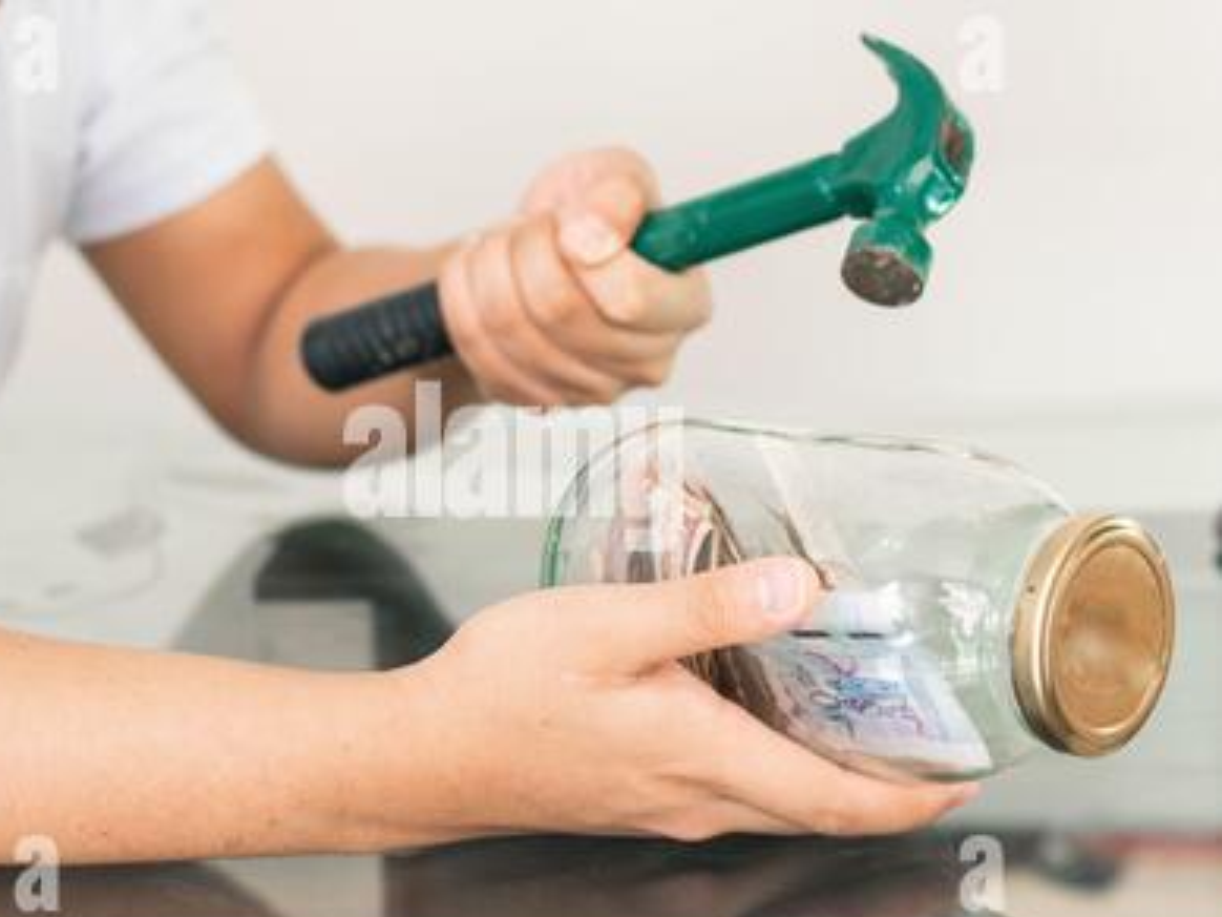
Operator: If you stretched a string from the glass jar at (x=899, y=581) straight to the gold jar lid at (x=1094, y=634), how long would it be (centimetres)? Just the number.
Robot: 7
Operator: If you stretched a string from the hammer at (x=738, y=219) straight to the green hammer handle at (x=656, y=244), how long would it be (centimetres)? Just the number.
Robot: 10
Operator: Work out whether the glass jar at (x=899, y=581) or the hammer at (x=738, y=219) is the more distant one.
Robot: hammer
